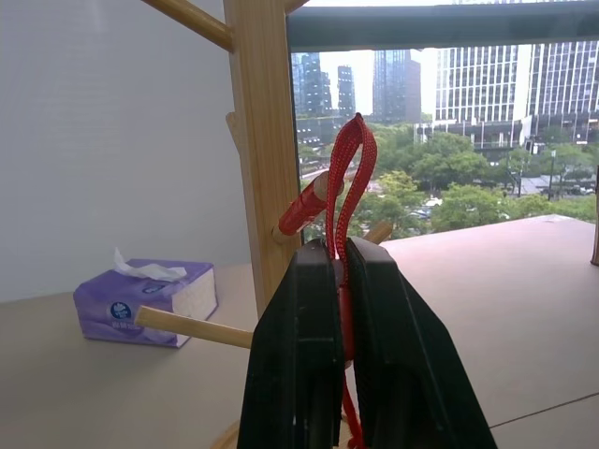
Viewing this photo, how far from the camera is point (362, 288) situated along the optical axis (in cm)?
7.3

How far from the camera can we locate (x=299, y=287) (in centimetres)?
7.3

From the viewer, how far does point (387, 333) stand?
0.063 meters

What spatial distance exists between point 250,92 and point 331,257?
0.096m

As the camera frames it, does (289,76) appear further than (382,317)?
Yes

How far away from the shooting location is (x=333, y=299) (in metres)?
0.070

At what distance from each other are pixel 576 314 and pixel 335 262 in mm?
425

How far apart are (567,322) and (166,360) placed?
41.0cm

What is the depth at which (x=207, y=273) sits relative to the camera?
436 mm

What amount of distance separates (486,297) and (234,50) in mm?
410

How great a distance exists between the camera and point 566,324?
14.72 inches

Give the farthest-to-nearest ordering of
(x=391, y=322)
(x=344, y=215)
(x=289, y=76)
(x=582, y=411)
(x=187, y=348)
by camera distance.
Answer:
(x=187, y=348) → (x=582, y=411) → (x=289, y=76) → (x=344, y=215) → (x=391, y=322)

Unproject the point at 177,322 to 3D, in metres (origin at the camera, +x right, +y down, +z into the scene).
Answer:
(-0.055, 0.044, 0.165)

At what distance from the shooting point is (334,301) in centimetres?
6.9

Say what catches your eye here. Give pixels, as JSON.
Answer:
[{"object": "red keychain", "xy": [349, 178]}]

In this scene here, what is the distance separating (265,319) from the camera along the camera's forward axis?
2.79 inches

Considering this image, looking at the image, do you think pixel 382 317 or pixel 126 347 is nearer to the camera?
pixel 382 317

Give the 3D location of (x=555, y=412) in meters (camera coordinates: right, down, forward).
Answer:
(0.186, 0.137, 0.265)
